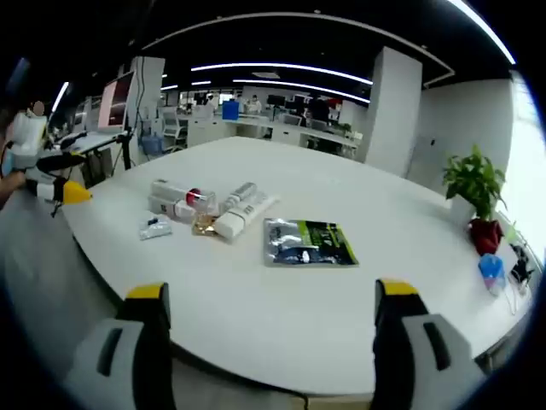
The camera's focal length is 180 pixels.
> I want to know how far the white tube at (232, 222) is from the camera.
0.280 meters.
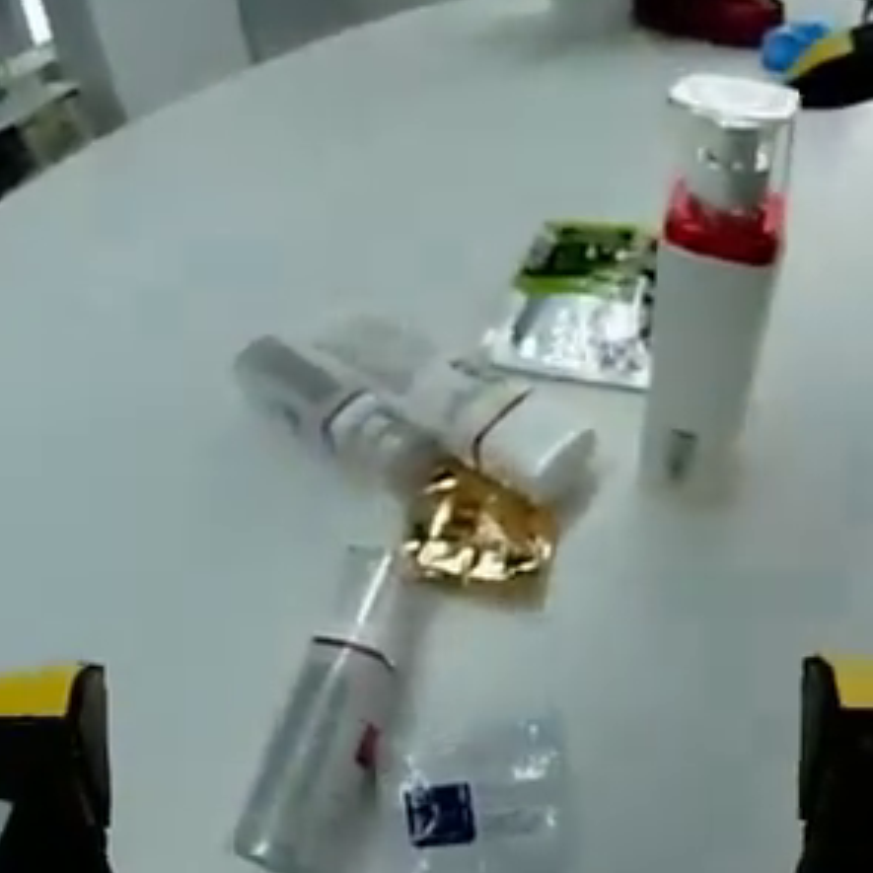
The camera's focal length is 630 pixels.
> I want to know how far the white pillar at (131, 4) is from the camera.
1.963 meters.
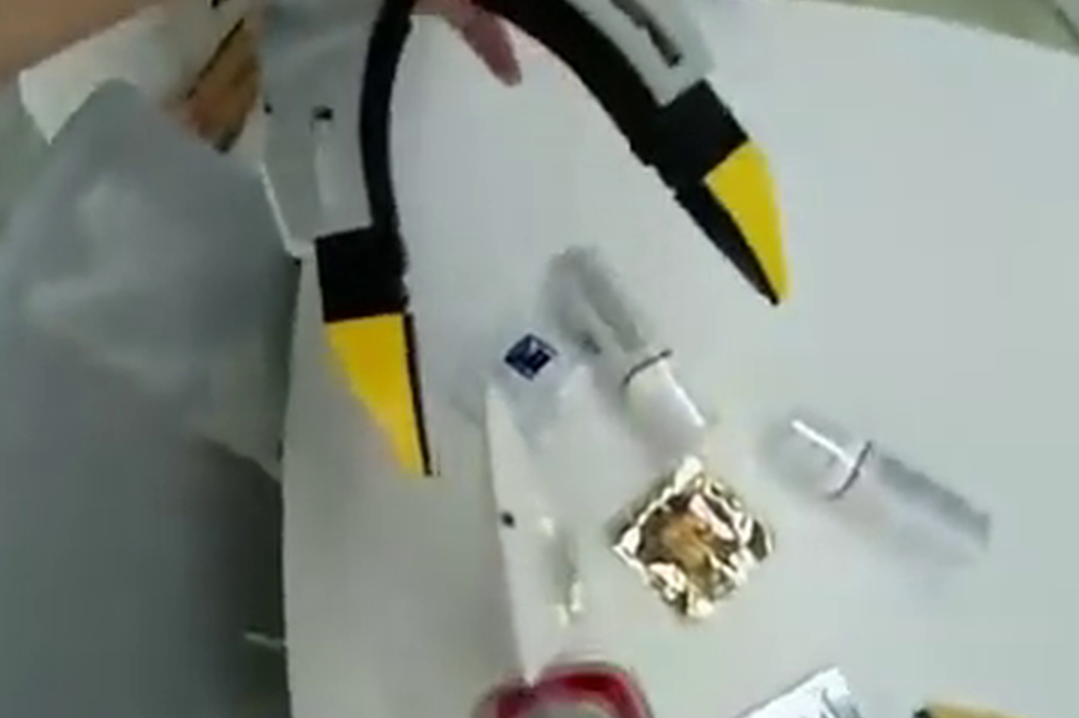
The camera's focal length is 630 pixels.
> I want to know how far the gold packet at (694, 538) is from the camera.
0.299 meters.
